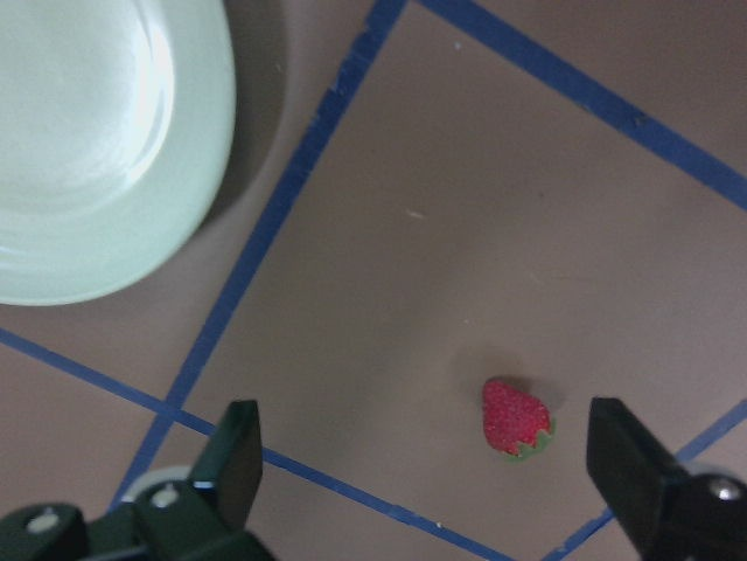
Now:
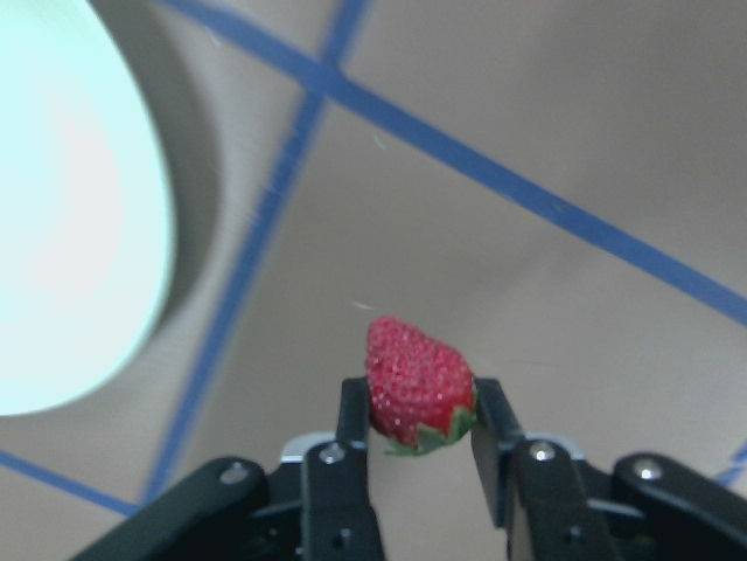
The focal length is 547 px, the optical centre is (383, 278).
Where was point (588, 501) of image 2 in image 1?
on the gripper
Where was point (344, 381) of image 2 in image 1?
moved
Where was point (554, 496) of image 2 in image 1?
on the gripper
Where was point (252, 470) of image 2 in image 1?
on the gripper
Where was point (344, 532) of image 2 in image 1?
on the gripper
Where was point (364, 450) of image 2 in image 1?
on the gripper
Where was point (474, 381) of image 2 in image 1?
moved
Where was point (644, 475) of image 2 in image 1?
on the gripper
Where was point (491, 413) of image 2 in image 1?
on the gripper
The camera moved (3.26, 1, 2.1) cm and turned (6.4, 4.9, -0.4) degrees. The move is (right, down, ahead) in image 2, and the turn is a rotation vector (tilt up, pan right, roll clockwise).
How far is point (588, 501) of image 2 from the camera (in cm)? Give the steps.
Same point in image 1: it moves with the camera, so can't triangulate
Depth: about 9.2 cm
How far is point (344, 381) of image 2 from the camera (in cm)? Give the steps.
Same point in image 1: it moved, so can't triangulate
Depth: about 15.3 cm
